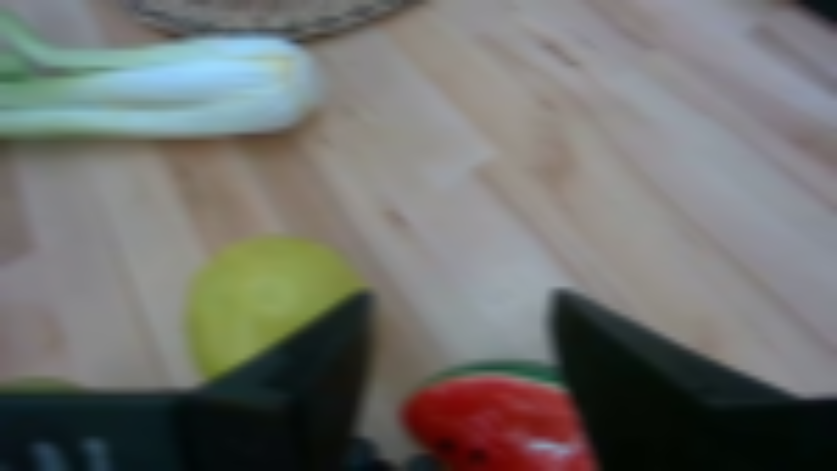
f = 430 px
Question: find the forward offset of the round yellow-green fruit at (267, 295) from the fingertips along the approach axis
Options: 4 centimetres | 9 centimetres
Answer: 4 centimetres

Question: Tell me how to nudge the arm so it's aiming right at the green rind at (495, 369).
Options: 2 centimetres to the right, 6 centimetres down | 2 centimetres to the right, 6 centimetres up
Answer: 2 centimetres to the right, 6 centimetres down

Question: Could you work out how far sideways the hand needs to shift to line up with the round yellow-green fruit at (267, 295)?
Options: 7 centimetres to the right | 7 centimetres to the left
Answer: 7 centimetres to the left

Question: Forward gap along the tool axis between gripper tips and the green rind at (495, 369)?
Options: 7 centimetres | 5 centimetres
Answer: 5 centimetres

